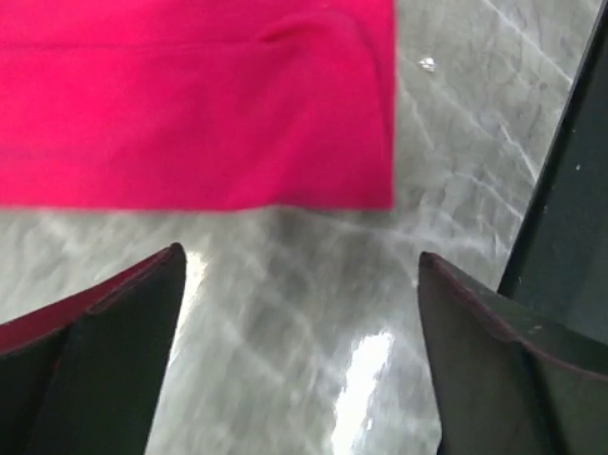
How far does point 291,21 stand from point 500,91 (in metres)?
0.109

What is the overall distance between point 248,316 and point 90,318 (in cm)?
14.9

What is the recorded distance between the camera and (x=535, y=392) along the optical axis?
0.069 metres

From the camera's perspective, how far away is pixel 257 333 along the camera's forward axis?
0.239 metres

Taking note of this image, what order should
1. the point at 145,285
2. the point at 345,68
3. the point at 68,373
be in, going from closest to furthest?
1. the point at 68,373
2. the point at 145,285
3. the point at 345,68

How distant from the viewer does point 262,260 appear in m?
0.240

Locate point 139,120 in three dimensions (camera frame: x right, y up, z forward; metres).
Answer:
(-0.079, 0.052, 0.236)

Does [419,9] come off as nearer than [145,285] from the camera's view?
No

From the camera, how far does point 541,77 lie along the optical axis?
0.242 metres

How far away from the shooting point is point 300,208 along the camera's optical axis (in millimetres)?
240

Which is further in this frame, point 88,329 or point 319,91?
point 319,91

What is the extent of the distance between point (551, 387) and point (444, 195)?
0.184 meters

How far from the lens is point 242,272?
0.240 meters

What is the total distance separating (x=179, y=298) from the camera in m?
0.149

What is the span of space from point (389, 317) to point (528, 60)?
147 mm

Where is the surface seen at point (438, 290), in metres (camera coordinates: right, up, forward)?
(0.034, -0.016, 0.125)

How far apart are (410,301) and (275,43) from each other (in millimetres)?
139

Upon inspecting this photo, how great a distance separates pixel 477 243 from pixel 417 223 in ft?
0.104

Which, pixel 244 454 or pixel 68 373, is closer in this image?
pixel 68 373

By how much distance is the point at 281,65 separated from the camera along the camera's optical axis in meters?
0.230

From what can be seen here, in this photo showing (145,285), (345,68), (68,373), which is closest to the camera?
(68,373)

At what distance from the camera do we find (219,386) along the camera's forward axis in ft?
0.784

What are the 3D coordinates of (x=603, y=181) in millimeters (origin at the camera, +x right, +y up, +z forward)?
(150, 23, 239)
